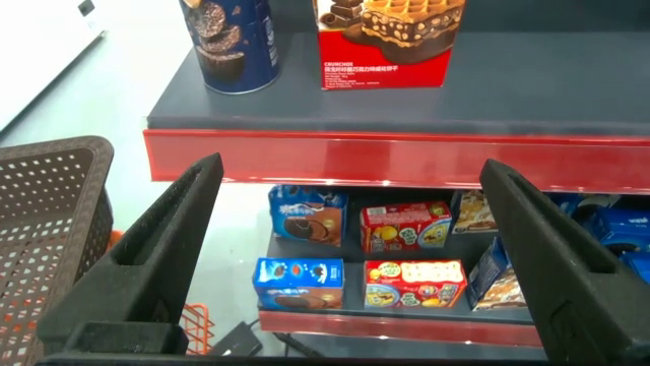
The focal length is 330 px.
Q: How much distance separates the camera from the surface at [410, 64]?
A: 23 cm.
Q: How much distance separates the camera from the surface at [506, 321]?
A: 48 cm.
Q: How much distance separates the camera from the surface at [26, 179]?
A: 32 cm.
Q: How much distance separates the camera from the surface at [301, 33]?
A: 31 cm.
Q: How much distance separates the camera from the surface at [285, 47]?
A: 29 cm.
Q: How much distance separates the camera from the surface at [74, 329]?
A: 6 cm.
